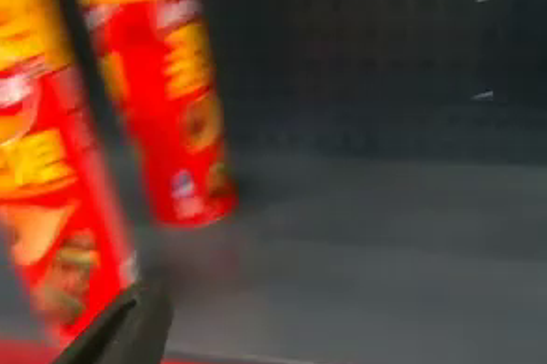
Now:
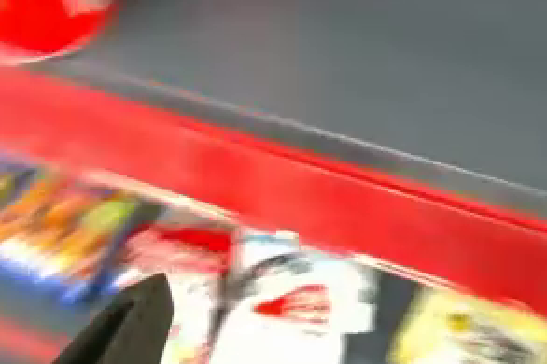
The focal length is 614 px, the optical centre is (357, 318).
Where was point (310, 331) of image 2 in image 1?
out of view
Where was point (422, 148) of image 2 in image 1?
[354, 363]
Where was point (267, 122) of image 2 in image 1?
[247, 360]
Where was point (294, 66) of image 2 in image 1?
[260, 322]
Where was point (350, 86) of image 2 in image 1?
[300, 330]
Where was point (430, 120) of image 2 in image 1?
[356, 345]
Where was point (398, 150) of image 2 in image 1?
out of view
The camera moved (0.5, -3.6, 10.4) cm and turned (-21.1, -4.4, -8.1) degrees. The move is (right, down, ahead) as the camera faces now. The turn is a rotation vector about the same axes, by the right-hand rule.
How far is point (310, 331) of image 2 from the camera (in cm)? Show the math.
Same point in image 1: out of view, so can't triangulate
Depth: about 63.8 cm
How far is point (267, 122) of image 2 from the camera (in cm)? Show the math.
Same point in image 1: (247, 360)
Lens distortion: small
Corrected for the turn = (247, 360) rotated by (21.1, 4.4, 8.1) degrees = (303, 116)
Shift in x = 303 - 267 = 36 px
Pixels from centre = 303 - 357 = -54 px
Depth = (focal length * move right - pixels from centre * move ahead) / shift = (614 * 0.5 - (-54) * 10.4) / 36 = (307 - (-561.6)) / 36 = 868.6 / 36 = 24.1 cm
